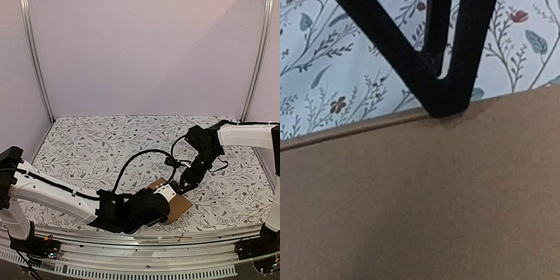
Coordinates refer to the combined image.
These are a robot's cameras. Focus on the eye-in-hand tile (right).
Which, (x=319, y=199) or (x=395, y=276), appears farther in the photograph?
(x=319, y=199)

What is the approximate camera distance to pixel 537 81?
20.6 cm

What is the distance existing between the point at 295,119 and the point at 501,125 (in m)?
0.183

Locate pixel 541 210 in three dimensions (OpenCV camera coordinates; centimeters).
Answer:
(4.1, 2.3, 11.5)

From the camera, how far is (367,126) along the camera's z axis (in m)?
0.156

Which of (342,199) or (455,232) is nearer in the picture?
(455,232)

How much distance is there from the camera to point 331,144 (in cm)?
15.9

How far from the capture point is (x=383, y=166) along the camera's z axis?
0.144m

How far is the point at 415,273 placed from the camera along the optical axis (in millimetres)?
119

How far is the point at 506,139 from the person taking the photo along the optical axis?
0.131 meters

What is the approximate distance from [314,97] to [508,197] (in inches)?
7.58

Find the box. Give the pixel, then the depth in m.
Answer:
(441,227), 0.124 m

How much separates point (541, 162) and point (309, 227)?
0.316 ft

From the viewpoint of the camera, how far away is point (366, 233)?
13.3cm

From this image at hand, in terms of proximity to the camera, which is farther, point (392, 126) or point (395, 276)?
point (392, 126)

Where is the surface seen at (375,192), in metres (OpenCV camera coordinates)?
(-0.018, 0.021, 0.140)

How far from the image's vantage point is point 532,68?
212 mm
